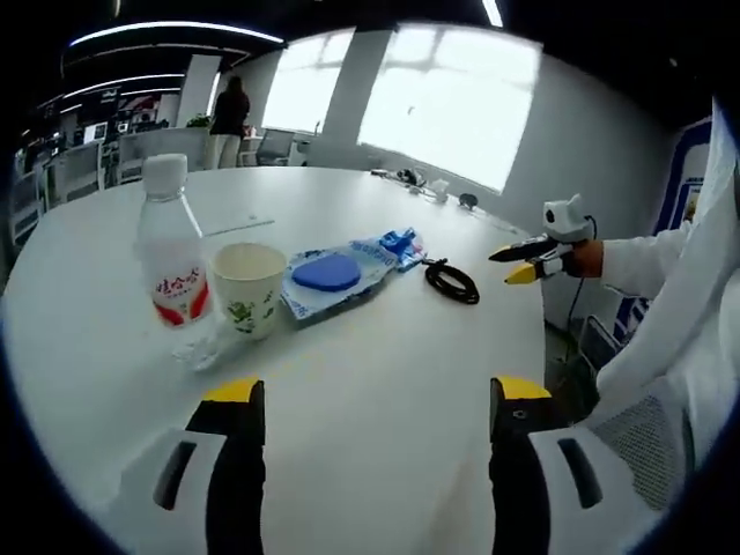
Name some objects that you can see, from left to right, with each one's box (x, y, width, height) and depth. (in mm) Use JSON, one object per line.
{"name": "white paper cup", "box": [212, 243, 75, 98], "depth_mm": 174}
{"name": "office chair", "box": [238, 136, 23, 32], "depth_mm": 2449}
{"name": "office chair", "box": [256, 130, 39, 36], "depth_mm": 2529}
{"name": "blue and white packet", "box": [282, 239, 117, 81], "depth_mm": 397}
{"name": "blue oval object", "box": [293, 254, 68, 37], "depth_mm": 341}
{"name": "blue and white packet", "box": [378, 228, 49, 45], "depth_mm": 495}
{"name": "coiled black cable", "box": [422, 259, 58, 46], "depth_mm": 414}

